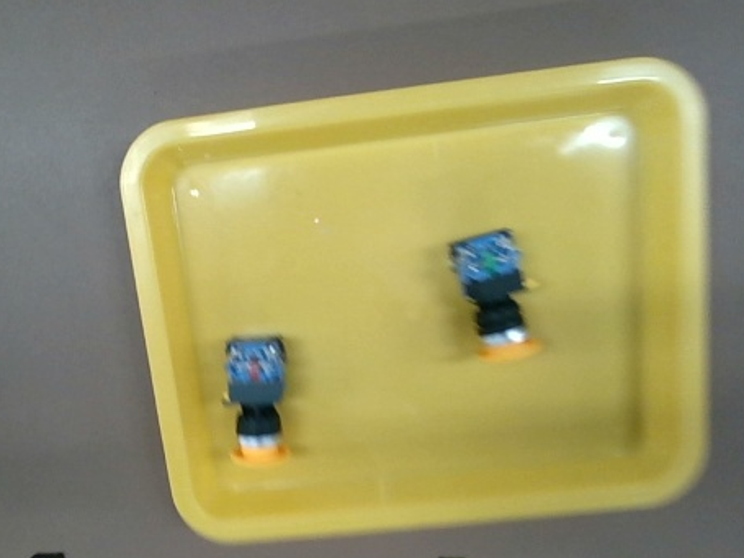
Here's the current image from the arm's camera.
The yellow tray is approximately 0.34 meters in width.
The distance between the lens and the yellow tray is 0.39 meters.
